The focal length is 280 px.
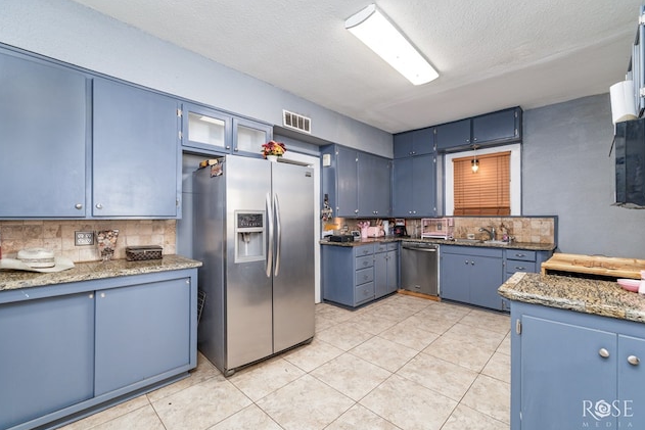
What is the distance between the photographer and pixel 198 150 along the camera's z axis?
255 cm

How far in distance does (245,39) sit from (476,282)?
13.0 ft

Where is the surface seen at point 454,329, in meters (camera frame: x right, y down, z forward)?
(1.52, 1.32, 3.18)

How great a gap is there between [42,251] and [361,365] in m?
2.52

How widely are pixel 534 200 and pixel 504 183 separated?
0.46m

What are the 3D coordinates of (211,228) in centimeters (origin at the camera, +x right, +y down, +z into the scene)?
(-98, 12, 243)

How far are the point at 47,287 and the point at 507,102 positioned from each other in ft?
16.2

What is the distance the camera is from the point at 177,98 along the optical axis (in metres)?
2.41

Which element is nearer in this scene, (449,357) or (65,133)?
(65,133)

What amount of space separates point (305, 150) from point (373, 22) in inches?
80.9

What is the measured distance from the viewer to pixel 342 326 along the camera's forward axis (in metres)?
3.29

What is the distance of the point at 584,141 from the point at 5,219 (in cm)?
570

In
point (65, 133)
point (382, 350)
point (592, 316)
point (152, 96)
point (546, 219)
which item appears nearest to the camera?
point (592, 316)

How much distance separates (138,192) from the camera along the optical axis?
86.6 inches

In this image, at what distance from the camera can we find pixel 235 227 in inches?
90.1

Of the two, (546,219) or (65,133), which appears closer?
(65,133)

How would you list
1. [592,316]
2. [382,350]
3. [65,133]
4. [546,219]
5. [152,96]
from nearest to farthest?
[592,316] < [65,133] < [152,96] < [382,350] < [546,219]

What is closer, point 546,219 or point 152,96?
point 152,96

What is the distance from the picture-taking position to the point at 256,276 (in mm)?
2401

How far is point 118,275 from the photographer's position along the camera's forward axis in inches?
74.2

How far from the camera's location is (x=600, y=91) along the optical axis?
3316mm

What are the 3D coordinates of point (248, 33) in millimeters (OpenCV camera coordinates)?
(-597, -1475, 2242)

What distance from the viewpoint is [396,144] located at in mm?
5060
